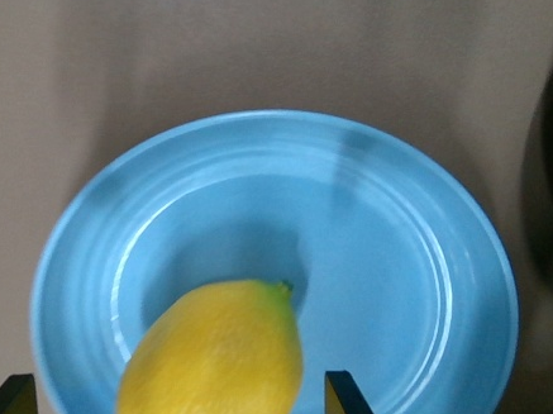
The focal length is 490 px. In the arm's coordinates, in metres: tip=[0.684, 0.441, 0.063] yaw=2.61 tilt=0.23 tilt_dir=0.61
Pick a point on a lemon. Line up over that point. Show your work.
Lemon: at (211, 384)
Where the gripper would land: (182, 379)
Offset right in the image ≈ 0.011 m
Offset up in the image ≈ 0.002 m
Image right, in the arm's axes = (cos(yaw), sin(yaw)) = (cos(2.61), sin(2.61)) = (-0.862, 0.507)
Image up, in the arm's axes = (-sin(yaw), cos(yaw)) = (-0.507, -0.862)
Move = offset right * image right + offset up * image up = 0.011 * (-0.862, 0.507) + 0.002 * (-0.507, -0.862) = (-0.010, 0.004) m
Target = tip + move = (0.684, 0.441) + (-0.010, 0.004) = (0.674, 0.445) m
Length of the move = sqrt((-0.010)^2 + 0.004^2) = 0.011 m
Lined up to begin with (within 0.02 m)? 0.011 < 0.02, so yes
